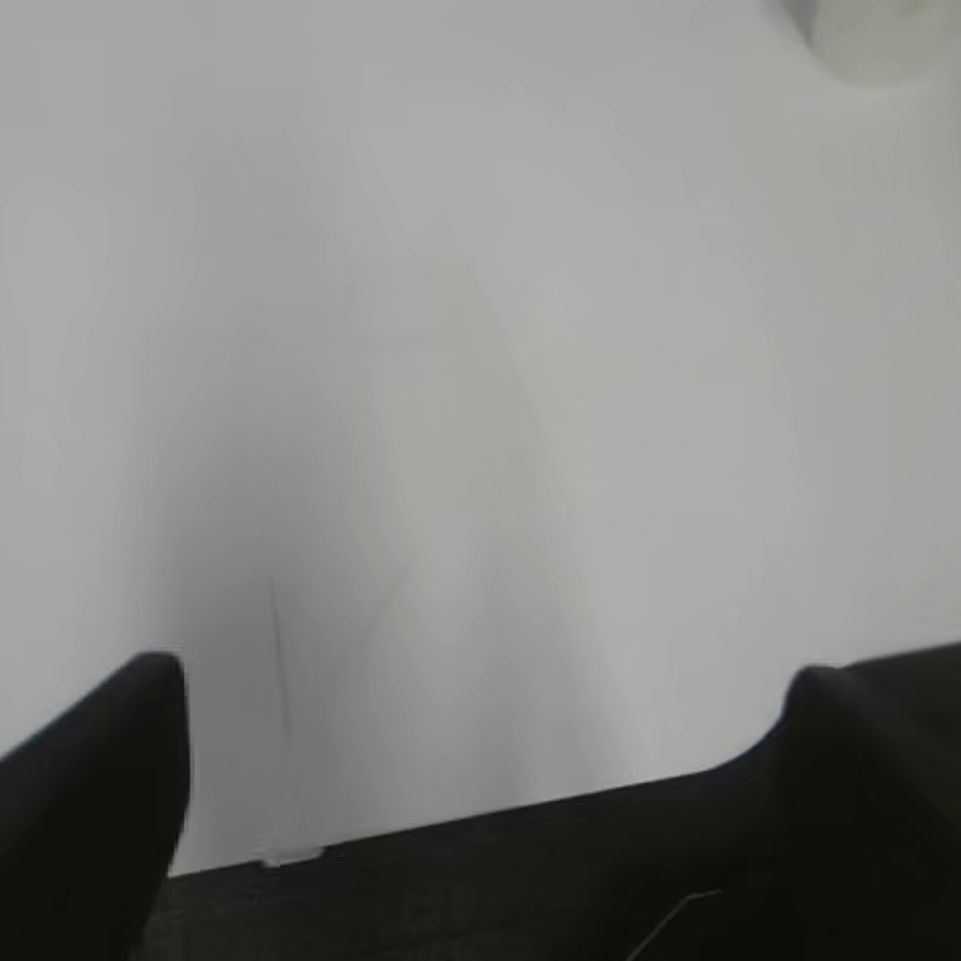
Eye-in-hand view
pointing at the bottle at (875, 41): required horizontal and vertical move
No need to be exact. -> Shift it 0.16 m to the right and 0.08 m up.
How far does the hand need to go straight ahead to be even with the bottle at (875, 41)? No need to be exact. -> Roughly 0.33 m.
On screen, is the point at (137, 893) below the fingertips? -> Yes.
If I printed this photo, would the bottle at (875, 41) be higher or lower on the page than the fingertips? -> In the photo, the bottle at (875, 41) appears higher than the fingertips.
